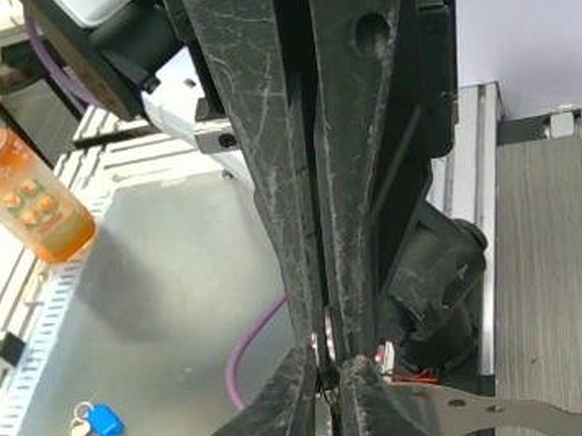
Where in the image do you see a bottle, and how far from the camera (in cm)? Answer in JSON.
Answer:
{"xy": [20, 188], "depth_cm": 75.8}

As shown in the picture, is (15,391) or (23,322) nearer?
(15,391)

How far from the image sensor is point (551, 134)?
688mm

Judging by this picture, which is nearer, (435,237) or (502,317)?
(435,237)

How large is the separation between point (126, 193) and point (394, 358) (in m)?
0.47

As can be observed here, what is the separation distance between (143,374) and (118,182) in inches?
12.06

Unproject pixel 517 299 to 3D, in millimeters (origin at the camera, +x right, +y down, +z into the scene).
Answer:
(186, 67, 565)

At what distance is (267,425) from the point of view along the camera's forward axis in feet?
0.32

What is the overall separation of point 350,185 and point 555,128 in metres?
0.60

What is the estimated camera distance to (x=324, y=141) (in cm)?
15.4

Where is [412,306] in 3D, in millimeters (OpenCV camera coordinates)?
(79, 57, 449)

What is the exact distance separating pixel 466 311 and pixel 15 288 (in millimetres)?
561

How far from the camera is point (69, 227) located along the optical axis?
2.655ft

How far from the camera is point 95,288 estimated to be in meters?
0.79

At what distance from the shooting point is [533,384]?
0.51 meters

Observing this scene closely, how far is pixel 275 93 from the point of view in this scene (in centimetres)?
15.5

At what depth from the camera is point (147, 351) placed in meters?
0.70

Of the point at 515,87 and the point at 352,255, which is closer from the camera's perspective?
the point at 352,255
